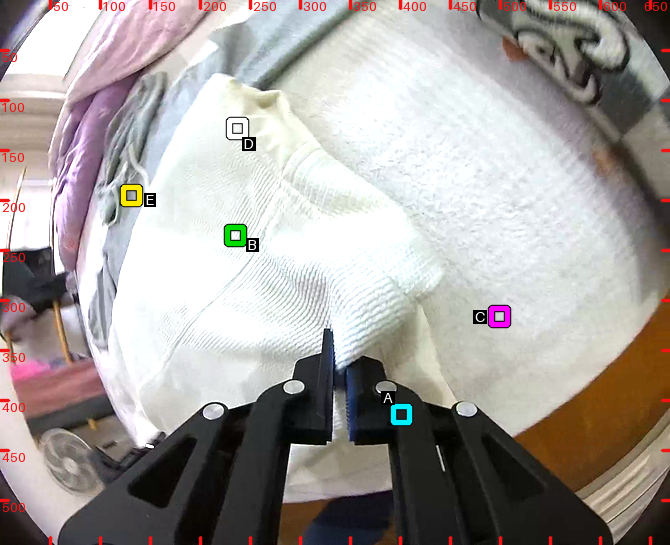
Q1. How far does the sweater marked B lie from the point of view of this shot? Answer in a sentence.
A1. The sweater marked B sits about 0.152 m away.

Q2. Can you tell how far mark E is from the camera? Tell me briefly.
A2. 0.320 m from the camera.

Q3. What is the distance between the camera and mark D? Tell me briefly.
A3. Estimated at 0.144 m.

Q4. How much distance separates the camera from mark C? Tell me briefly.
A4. About 0.137 m from the camera.

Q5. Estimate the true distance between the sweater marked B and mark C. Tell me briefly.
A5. Best guess: 0.174 m.

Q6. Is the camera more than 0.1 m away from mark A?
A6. Nope

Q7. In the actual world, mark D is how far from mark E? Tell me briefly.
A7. approx 0.330 m

